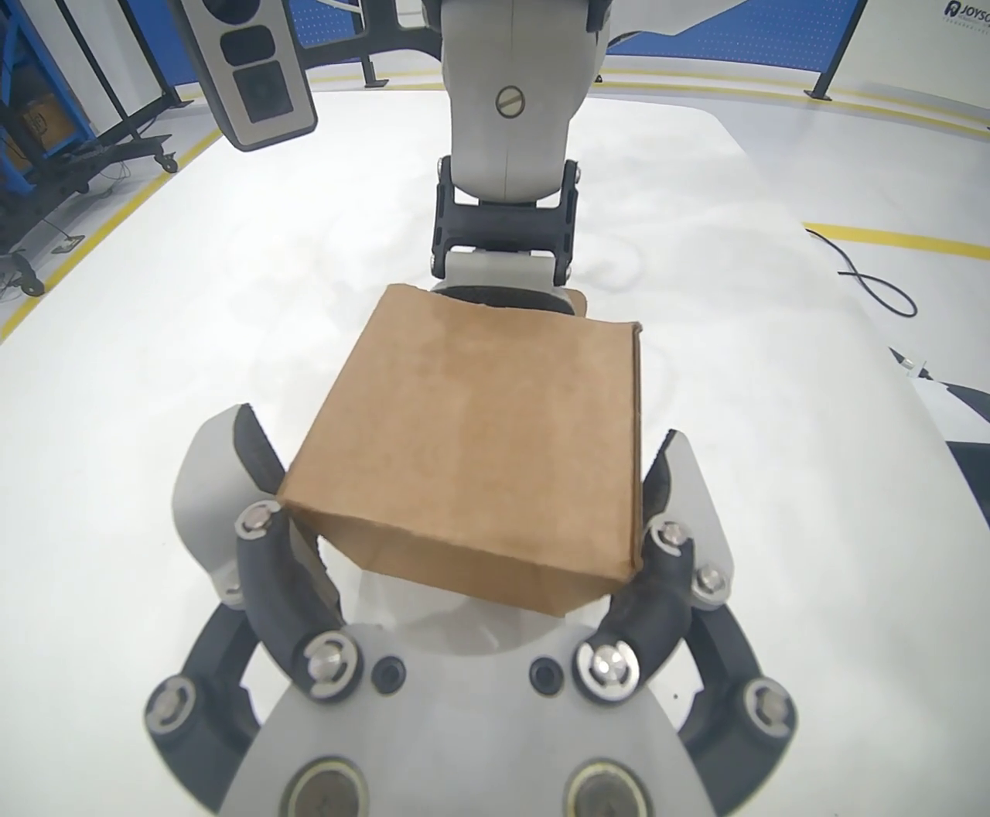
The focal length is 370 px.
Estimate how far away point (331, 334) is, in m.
0.23
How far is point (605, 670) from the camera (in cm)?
5.6
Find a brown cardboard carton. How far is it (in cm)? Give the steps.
Position in the image: (469, 455)
Edge pixels: (314, 422), (638, 477)
Size in the image = √((638 - 314)² + (477 - 422)²) = 329 px
Real size ≈ 8.2 cm
Depth = focal length × real size / size in the image = 370 × 8.2 / 329 = 9.2 cm
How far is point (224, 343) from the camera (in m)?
0.22
